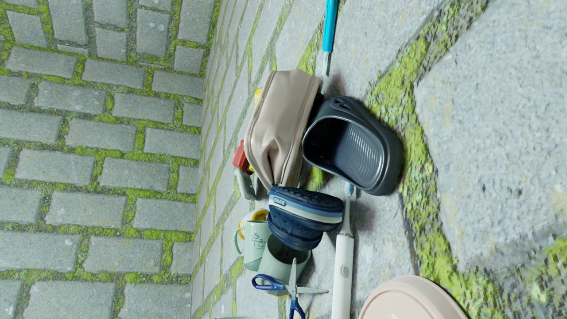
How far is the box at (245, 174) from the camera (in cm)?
111.2
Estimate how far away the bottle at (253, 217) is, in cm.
105.0
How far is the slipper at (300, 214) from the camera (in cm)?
66.2
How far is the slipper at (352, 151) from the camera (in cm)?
60.6
